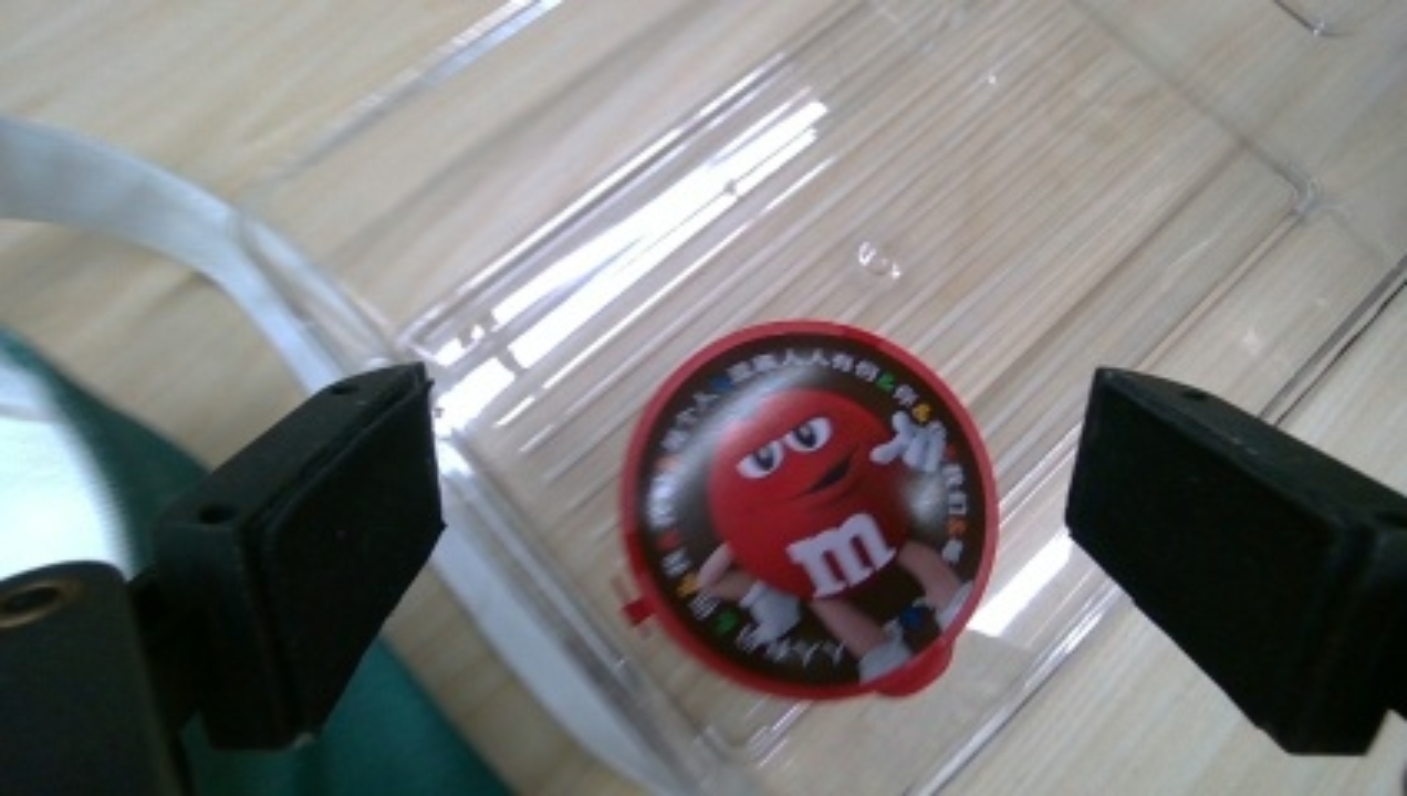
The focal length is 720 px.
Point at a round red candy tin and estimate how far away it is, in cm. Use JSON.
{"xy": [808, 495], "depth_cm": 12.1}
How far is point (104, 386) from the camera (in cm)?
20.1
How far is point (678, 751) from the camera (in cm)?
18.3
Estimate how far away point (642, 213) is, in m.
0.221
